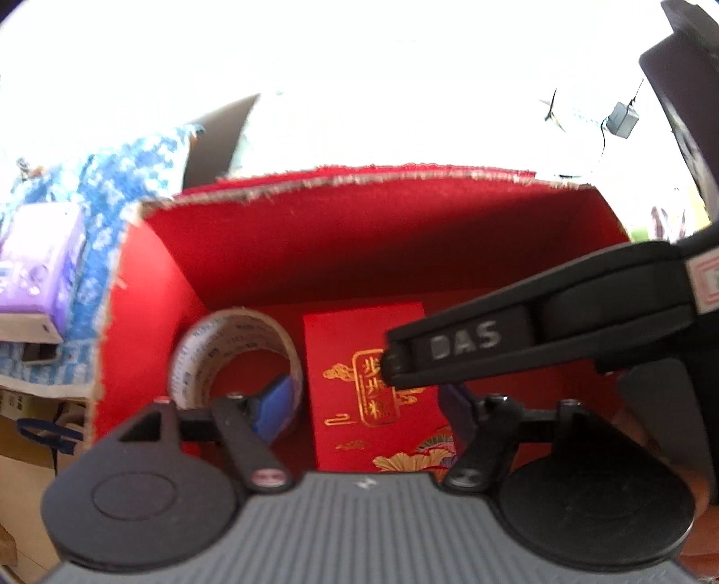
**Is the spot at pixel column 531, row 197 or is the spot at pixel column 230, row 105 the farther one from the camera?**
spot at pixel column 230, row 105

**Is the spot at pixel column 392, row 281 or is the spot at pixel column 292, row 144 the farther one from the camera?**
spot at pixel column 292, row 144

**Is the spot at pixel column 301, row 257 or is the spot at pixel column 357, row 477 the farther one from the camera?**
spot at pixel column 301, row 257

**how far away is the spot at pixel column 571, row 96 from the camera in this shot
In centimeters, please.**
47.6

